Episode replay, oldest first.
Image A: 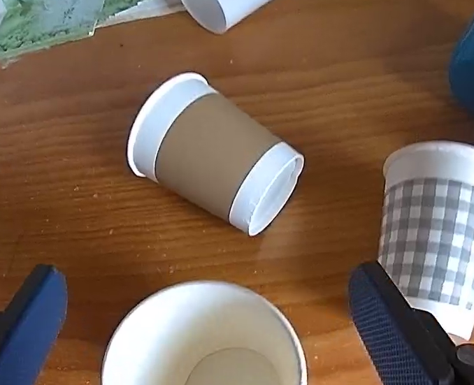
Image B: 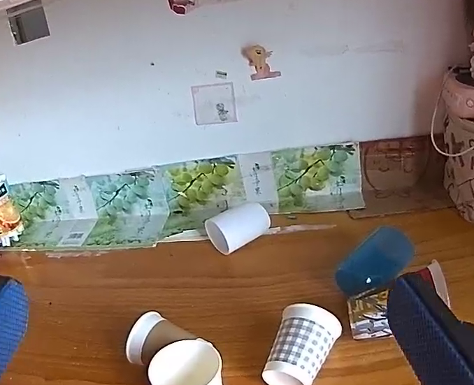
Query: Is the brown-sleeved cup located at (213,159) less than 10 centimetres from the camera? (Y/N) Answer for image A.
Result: N
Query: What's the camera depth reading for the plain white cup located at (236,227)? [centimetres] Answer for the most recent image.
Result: Around 66.7 centimetres.
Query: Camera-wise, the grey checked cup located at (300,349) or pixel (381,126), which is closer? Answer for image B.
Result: The grey checked cup located at (300,349) is the nearer one.
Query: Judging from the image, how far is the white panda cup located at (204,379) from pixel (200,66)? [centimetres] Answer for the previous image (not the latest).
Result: They're about 23.9 centimetres apart.
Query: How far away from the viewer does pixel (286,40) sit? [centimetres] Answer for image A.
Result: Pixel (286,40) sits about 34.1 centimetres away.
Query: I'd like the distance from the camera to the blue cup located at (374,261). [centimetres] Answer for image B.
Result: 52.8 centimetres.
